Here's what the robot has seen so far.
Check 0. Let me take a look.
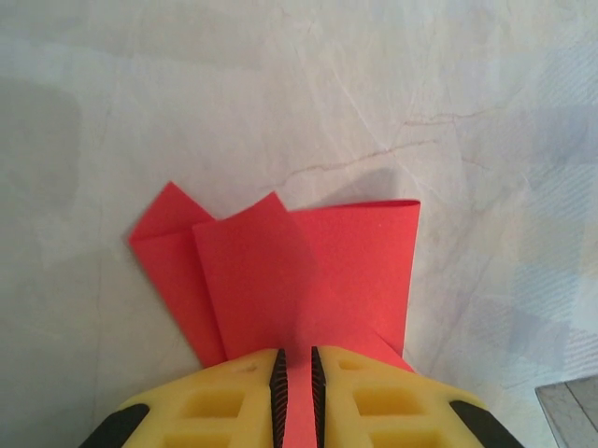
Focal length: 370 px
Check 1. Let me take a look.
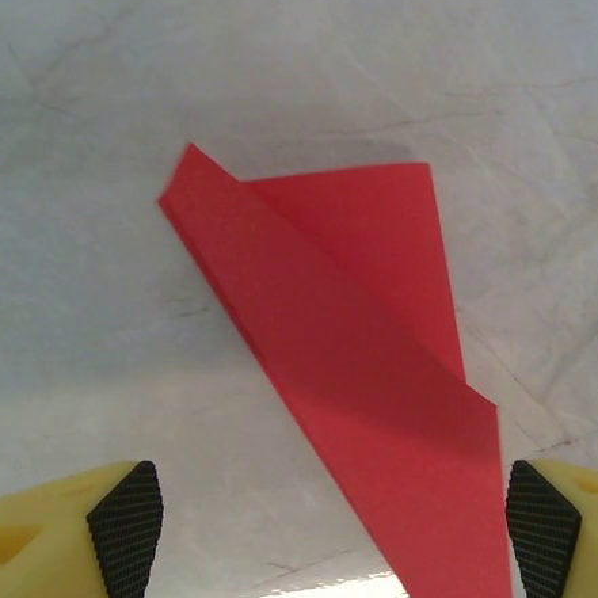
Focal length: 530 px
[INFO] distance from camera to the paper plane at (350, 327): 6.2 inches.
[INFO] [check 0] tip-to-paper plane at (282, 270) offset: Left by 0.1 inches, up by 0.9 inches and forward by 0.3 inches.
